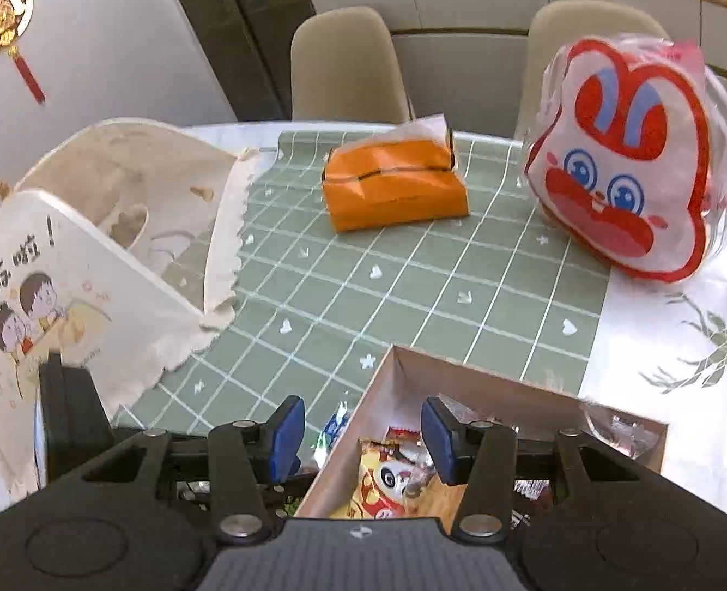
Pixel column 314, row 369 is at a depth of 14.3 in.
Pixel column 314, row 61 is at a depth of 46.9 in.
Pixel column 156, row 494 is at a depth of 2.3 in.
Pixel column 366, row 492 is at a depth of 9.1 in.
Pixel column 490, row 269 is at a depth of 15.0 in.
Pixel column 115, row 10 is at a depth of 50.4 in.
